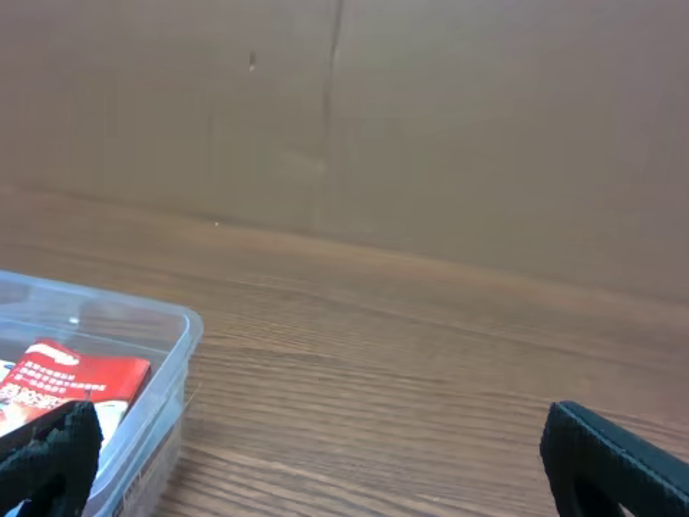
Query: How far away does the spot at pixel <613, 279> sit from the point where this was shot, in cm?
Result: 64.1 cm
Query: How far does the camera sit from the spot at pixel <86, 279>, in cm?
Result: 47.2 cm
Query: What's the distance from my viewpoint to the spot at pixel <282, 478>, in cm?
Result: 29.6 cm
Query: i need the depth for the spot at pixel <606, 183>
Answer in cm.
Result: 59.5 cm
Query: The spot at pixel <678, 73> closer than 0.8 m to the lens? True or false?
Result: true
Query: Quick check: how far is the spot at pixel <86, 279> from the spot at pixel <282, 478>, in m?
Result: 0.314 m
